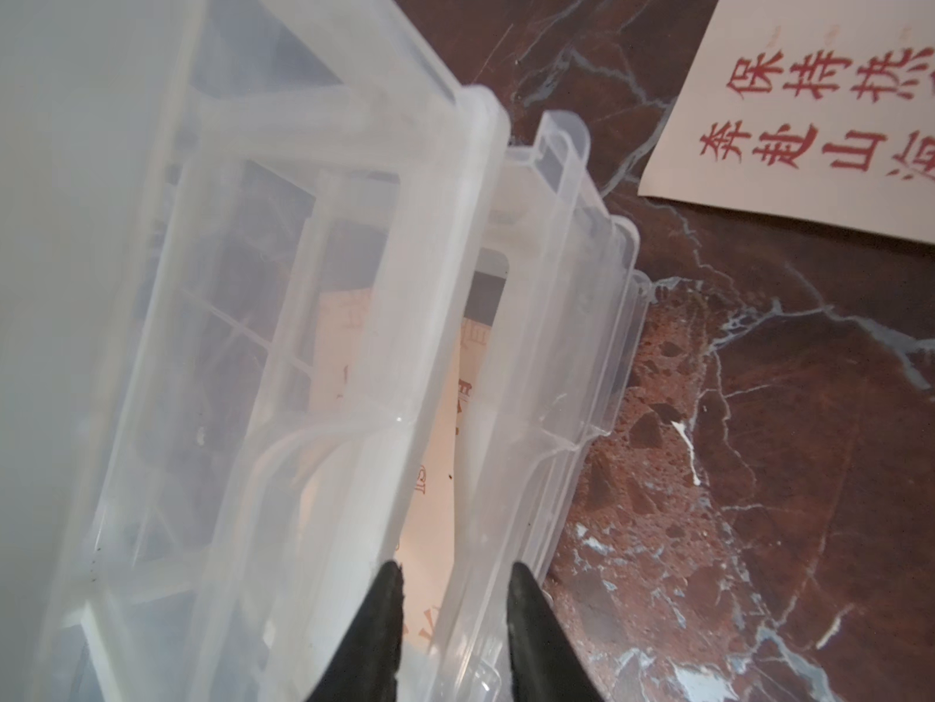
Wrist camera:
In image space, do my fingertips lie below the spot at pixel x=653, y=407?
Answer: yes
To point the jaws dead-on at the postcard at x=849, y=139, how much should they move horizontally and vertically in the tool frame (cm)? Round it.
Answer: right: 16cm, up: 9cm
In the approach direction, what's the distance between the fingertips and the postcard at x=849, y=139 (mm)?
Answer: roughly 117mm
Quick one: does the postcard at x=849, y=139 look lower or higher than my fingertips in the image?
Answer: higher
